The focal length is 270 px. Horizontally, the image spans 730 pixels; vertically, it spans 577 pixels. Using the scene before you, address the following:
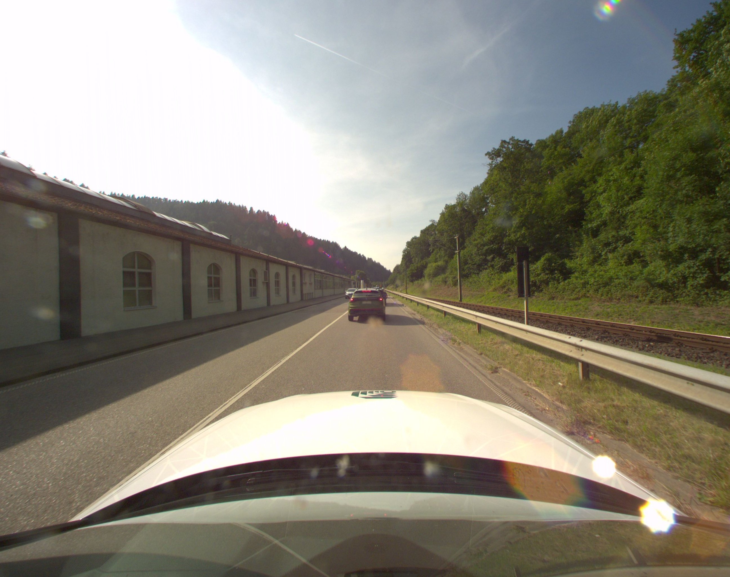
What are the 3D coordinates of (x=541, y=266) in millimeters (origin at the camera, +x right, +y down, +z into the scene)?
(15874, -1846, 25318)

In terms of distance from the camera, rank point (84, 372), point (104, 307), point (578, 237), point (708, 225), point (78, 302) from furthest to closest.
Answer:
1. point (578, 237)
2. point (708, 225)
3. point (104, 307)
4. point (78, 302)
5. point (84, 372)

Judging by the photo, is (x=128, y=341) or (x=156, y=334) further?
(x=156, y=334)

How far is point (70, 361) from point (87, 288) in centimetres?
463

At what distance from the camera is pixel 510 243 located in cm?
3538

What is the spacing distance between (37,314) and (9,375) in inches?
158

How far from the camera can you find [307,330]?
10.2 m

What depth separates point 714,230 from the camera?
12346mm

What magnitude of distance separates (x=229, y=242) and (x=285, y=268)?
6291mm

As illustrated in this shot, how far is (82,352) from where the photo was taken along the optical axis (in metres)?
6.50

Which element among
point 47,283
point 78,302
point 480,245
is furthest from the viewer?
point 480,245

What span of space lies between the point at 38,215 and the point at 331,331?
28.9ft

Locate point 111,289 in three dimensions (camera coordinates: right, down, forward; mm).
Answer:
(-9057, 101, 9581)

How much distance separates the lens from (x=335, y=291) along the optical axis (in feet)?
193

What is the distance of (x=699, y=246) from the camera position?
526 inches

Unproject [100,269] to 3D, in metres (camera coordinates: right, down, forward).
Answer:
(-9.08, -0.58, 9.20)

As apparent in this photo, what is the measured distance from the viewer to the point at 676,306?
1418cm

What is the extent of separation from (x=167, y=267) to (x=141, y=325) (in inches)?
108

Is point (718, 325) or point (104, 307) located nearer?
point (104, 307)

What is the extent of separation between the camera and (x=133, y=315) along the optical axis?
34.2 ft

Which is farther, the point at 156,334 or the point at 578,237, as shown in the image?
the point at 578,237

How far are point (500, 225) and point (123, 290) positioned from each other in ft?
142

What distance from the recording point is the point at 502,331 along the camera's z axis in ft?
19.6
